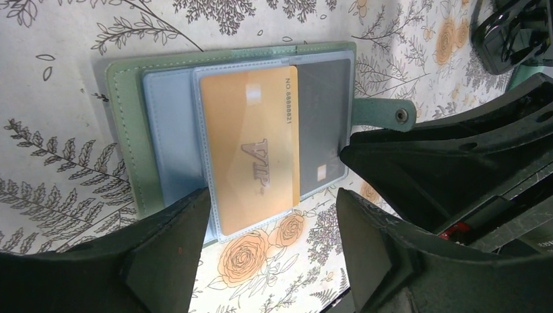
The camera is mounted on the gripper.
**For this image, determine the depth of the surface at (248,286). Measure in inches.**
7.9 inches

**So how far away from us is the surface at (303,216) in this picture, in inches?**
8.7 inches

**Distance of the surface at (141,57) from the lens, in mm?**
121 millimeters

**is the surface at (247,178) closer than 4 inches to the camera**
nope

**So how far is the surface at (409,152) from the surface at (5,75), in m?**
0.190 meters

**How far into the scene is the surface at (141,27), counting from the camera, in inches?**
4.7 inches

